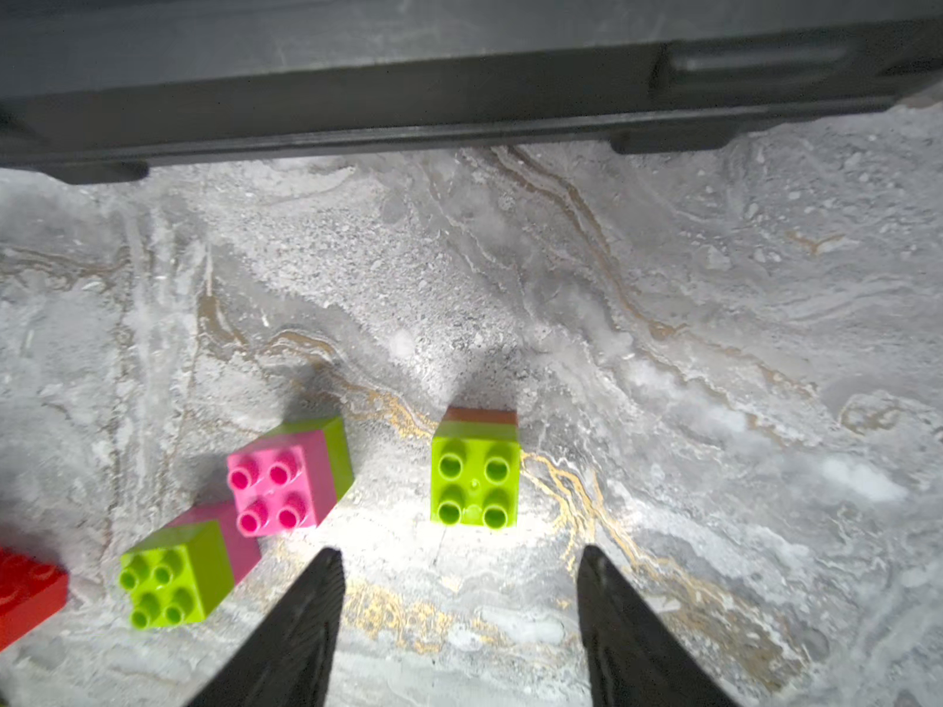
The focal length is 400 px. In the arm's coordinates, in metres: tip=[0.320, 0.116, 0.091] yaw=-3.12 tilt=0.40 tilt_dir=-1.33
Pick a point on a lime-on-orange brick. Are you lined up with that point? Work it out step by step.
Lime-on-orange brick: pixel (475, 481)
Where the gripper would land: (476, 487)
Error right in the image ~ 0.000 m
Error up in the image ~ 0.002 m
Image right, in the arm's axes = (cos(yaw), sin(yaw)) = (cos(-3.12), sin(-3.12)) = (-1.000, -0.022)
Image up, in the arm's axes = (-sin(yaw), cos(yaw)) = (0.022, -1.000)
Move = error right * image right + error up * image up = 0.000 * (-1.000, -0.022) + 0.002 * (0.022, -1.000) = (0.000, -0.002) m
Target = tip + move = (0.320, 0.116) + (0.000, -0.002) = (0.320, 0.114) m
Distance to move = sqrt(0.000**2 + (-0.002)**2) = 0.002 m
Lined up (within 0.02 m)? 0.002 < 0.02, so yes
